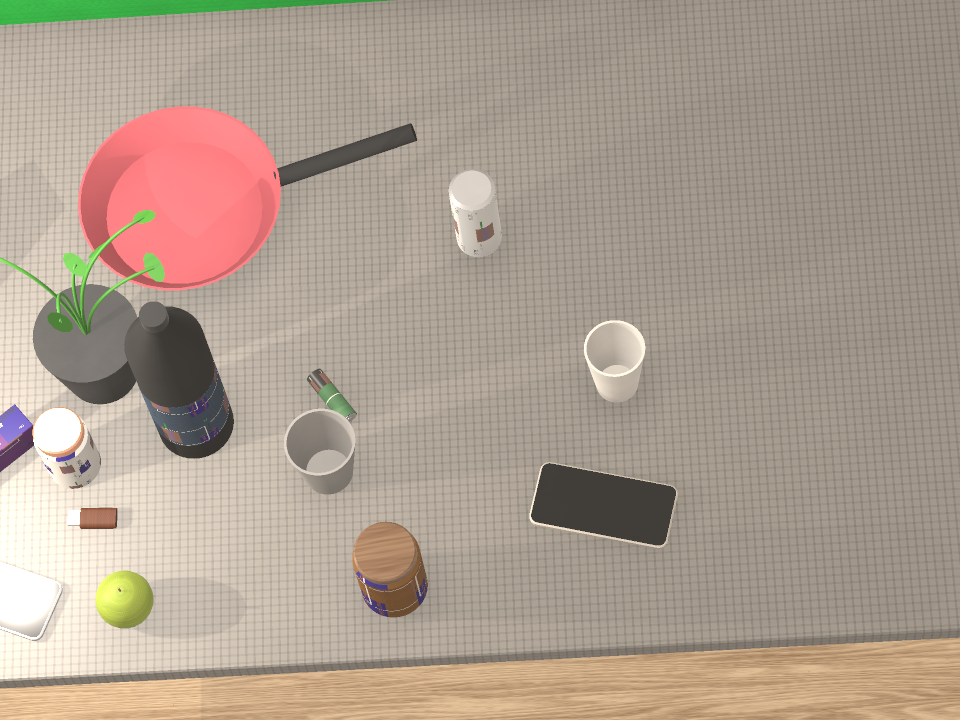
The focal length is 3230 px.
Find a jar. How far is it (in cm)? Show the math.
Pixel: (66, 448)
Edge pixels: (42, 459), (90, 435)
Apparent size = sqrt((90 - 42)^2 + (459 - 435)^2) = 54 px
True size ≈ 6.0 cm
Distance from the camera = focal length * true size / apparent size = 3230 * 6.0 / 54 = 358.9 cm
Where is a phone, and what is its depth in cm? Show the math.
Pixel: (603, 505)
Edge pixels: (535, 492), (672, 518)
Apparent size = sqrt((672 - 535)^2 + (518 - 492)^2) = 139 px
True size ≈ 15.7 cm
Distance from the camera = focal length * true size / apparent size = 3230 * 15.7 / 139 = 364.8 cm
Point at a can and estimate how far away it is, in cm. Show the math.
Pixel: (475, 213)
Edge pixels: (453, 216), (497, 209)
Apparent size = sqrt((497 - 453)^2 + (216 - 209)^2) = 45 px
True size ≈ 5.0 cm
Distance from the camera = focal length * true size / apparent size = 3230 * 5.0 / 45 = 358.9 cm
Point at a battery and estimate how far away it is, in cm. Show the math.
Pixel: (330, 394)
Edge pixels: (312, 372), (351, 420)
Apparent size = sqrt((351 - 312)^2 + (420 - 372)^2) = 62 px
True size ≈ 7.5 cm
Distance from the camera = focal length * true size / apparent size = 3230 * 7.5 / 62 = 390.7 cm
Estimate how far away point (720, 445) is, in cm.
366.9
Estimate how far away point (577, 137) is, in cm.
383.4
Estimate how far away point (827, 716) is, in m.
4.441
